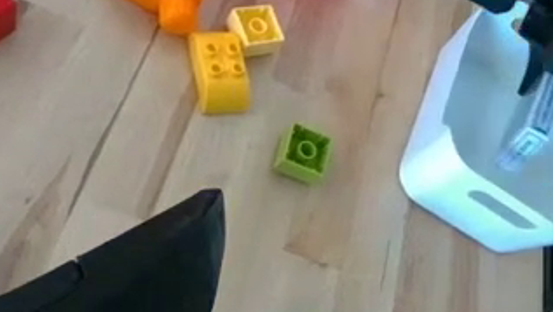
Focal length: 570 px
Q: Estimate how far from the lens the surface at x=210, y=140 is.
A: Roughly 40cm.
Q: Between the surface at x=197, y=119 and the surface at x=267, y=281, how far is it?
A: That's roughly 12cm.
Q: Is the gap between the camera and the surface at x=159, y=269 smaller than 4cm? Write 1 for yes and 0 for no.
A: 0
